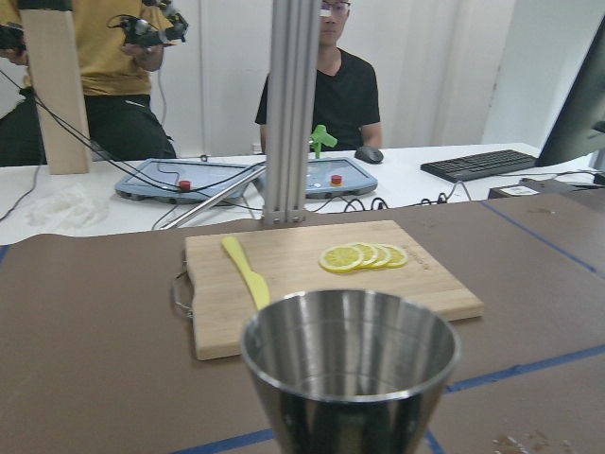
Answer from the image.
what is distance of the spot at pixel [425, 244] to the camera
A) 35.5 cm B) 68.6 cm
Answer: B)
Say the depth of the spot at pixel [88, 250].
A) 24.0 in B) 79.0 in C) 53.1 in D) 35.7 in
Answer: A)
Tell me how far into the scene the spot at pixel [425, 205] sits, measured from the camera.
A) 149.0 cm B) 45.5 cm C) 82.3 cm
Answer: C)
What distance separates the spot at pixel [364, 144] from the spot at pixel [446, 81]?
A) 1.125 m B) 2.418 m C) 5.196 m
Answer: A)
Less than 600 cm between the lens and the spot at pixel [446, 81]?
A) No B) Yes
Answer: B)
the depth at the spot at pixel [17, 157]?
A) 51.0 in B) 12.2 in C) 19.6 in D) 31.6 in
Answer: A)
